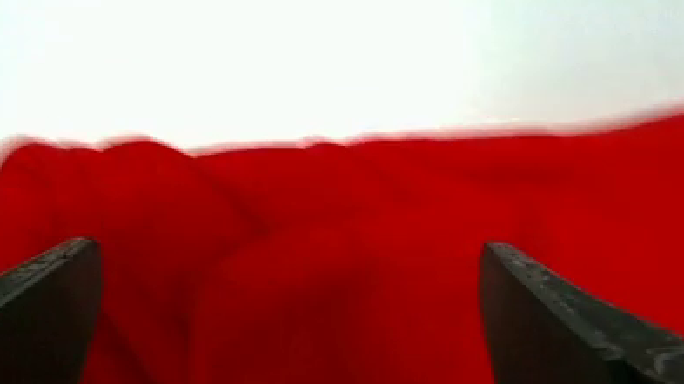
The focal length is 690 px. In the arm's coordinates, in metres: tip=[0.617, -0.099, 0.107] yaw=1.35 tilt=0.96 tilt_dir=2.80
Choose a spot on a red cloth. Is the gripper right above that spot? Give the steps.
Red cloth: pixel (291, 374)
Going straight down, the gripper lands at: (254, 247)
Error right in the picture ≈ 0.012 m
Error up in the picture ≈ -0.041 m
Picture right, in the arm's axes = (cos(yaw), sin(yaw)) = (cos(1.35), sin(1.35)) = (0.219, 0.976)
Picture up, in the arm's axes = (-sin(yaw), cos(yaw)) = (-0.976, 0.219)
Move = error right × picture right + error up × picture up = 0.012 × (0.219, 0.976) + (-0.041) × (-0.976, 0.219) = (0.043, 0.003) m
Goal = tip + move = (0.617, -0.099) + (0.043, 0.003) = (0.660, -0.096) m
Distance to move = √(0.043² + 0.003²) = 0.043 m
Lined up (within 0.02 m)? 0.043 ≥ 0.02, so no
